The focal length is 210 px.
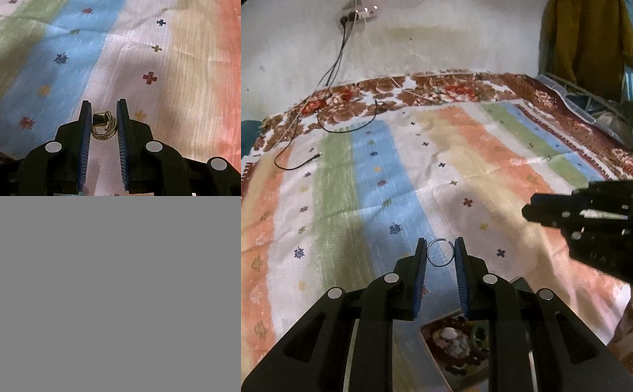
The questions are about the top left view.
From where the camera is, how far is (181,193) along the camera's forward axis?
0.204 ft

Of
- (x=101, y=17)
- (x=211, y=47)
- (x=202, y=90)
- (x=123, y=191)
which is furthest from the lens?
(x=101, y=17)

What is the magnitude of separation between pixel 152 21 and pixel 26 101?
249 mm

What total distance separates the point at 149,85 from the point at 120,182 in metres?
0.138

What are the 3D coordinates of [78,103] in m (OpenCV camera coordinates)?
(-0.057, 0.008, 0.283)

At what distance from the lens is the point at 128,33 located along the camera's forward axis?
336 millimetres

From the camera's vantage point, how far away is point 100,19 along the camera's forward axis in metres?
0.354

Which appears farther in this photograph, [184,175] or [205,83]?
[205,83]

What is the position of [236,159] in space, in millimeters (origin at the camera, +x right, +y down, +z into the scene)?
(157, 90, 246)

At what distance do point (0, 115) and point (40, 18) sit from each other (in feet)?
0.661

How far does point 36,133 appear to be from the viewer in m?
0.262

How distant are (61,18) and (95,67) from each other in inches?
5.22

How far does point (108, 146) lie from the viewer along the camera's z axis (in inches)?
10.07

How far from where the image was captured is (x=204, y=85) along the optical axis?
0.293 m

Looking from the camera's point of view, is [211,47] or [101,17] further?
[101,17]

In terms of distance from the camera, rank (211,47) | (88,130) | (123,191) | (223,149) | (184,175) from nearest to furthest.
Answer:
(184,175) < (88,130) < (123,191) < (223,149) < (211,47)

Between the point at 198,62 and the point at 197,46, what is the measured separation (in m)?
0.034

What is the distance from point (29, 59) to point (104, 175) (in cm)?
21.7

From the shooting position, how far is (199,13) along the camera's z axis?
1.186ft

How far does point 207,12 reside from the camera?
365 millimetres

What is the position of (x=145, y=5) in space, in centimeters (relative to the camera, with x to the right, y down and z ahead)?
(5.0, -17.7, 37.7)

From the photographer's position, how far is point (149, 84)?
29.4 cm

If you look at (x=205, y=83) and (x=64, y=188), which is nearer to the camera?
(x=64, y=188)
